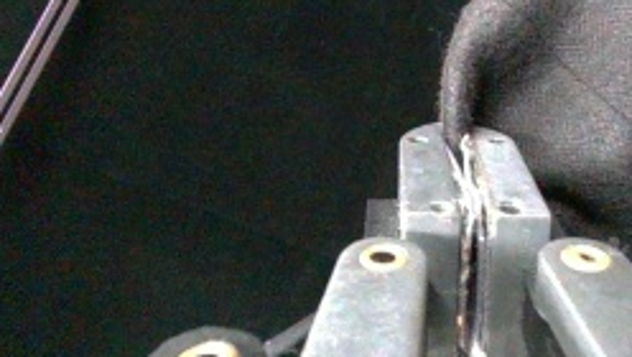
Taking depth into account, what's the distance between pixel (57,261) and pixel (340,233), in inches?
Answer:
22.5
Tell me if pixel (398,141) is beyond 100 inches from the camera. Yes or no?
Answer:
no
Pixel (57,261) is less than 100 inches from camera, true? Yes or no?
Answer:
yes
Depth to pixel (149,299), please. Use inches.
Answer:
46.1
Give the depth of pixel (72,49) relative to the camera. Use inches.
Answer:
40.3
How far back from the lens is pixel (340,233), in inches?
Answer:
52.2
